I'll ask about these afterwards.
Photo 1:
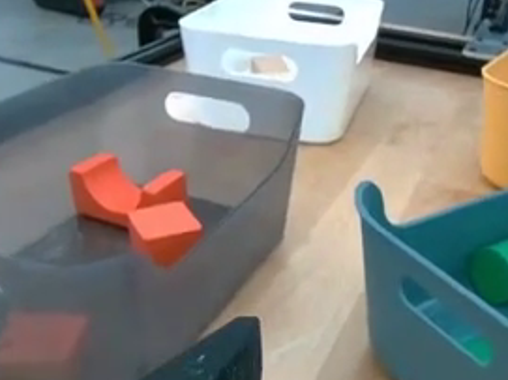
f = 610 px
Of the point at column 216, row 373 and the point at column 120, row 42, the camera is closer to the point at column 216, row 373.
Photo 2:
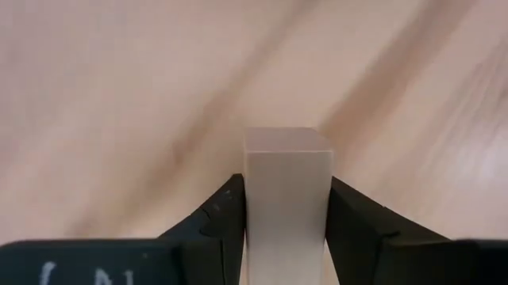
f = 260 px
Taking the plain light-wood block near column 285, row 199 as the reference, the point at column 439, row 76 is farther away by 5.3cm.
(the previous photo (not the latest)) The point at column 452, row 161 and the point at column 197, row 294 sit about 26.7cm from each other.
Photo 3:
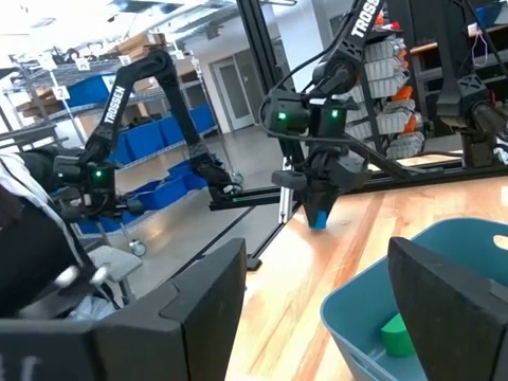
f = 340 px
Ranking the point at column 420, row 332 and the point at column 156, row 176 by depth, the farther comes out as the point at column 156, row 176.
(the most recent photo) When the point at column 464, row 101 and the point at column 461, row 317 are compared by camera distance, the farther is the point at column 464, row 101.
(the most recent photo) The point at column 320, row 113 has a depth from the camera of 54.0cm.
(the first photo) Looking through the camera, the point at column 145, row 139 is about 40.1cm away.
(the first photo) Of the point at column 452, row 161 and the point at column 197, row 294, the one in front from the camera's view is the point at column 197, row 294.
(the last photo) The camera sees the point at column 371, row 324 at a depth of 31.4cm.
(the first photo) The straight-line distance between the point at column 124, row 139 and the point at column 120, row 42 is 331.1cm.
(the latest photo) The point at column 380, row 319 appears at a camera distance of 31.7cm.
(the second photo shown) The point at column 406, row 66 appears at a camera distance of 13.6cm.
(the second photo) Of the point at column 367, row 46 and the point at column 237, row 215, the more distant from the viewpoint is the point at column 367, row 46.
